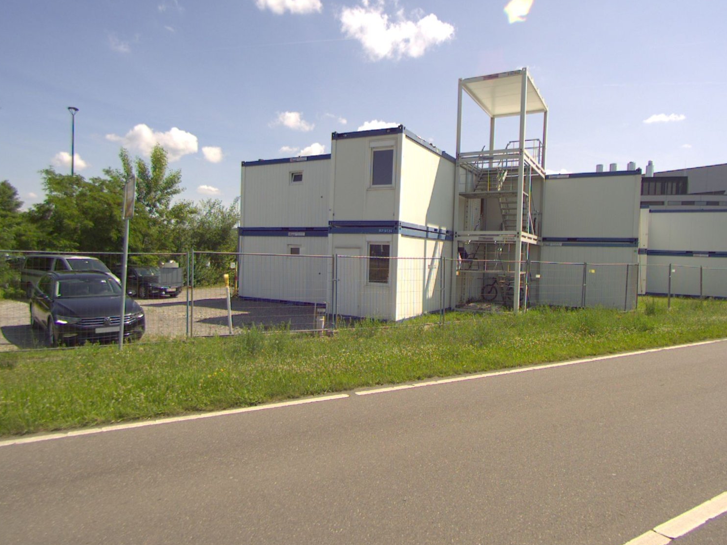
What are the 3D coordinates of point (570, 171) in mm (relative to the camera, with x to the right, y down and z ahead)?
(8809, -4147, 20809)

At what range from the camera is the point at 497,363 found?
24.7ft

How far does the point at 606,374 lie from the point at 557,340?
226 cm

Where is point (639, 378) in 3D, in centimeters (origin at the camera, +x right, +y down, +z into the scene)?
(372, 138, 662)

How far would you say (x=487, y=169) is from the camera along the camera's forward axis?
68.1 feet

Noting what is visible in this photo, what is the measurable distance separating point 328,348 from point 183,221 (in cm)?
2689

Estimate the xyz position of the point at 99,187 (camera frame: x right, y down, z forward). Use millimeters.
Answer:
(-13525, -4194, 24220)

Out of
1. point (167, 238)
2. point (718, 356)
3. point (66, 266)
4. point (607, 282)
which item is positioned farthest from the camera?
point (167, 238)

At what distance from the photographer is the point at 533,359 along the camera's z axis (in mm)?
7811

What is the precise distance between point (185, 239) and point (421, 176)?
1937cm

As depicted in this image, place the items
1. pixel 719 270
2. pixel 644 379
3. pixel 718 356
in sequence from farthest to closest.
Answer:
1. pixel 719 270
2. pixel 718 356
3. pixel 644 379

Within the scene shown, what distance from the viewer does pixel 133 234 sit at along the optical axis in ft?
84.4

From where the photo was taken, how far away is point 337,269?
14960 mm

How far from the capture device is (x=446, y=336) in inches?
361

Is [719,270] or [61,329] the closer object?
[61,329]

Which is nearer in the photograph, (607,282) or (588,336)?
(588,336)

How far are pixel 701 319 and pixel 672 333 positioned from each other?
273cm

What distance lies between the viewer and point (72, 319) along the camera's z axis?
9616 millimetres

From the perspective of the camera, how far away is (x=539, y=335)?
9.36 meters

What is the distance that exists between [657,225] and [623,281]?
55.0 feet

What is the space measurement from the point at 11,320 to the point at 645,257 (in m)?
35.8

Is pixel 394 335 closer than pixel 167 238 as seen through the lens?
Yes

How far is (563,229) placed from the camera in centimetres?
2100
